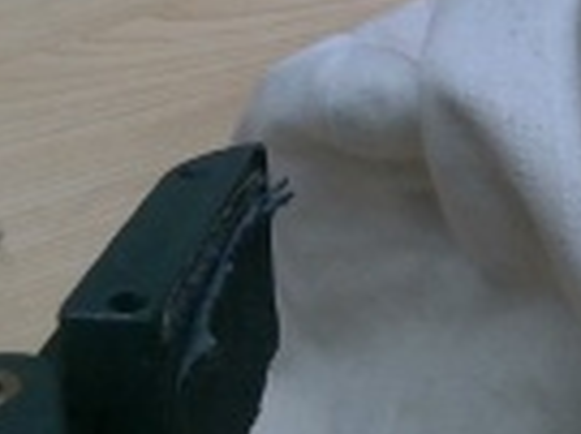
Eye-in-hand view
Operator: Less than 20 centimeters between the lens and the cap at column 544, row 204? Reply YES or NO.
Robot: YES
Operator: Less than 7.4 centimeters between the lens and point column 471, row 358? Reply YES or NO.
Robot: NO
Operator: Less than 20 centimeters between the lens and point column 191, row 58? Reply YES or NO.
Robot: NO
Operator: Less than 4 centimeters between the lens and point column 114, row 272? Reply YES or NO.
Robot: NO
Operator: Less than 70 centimeters between the lens and point column 191, row 122? Reply YES or NO.
Robot: YES
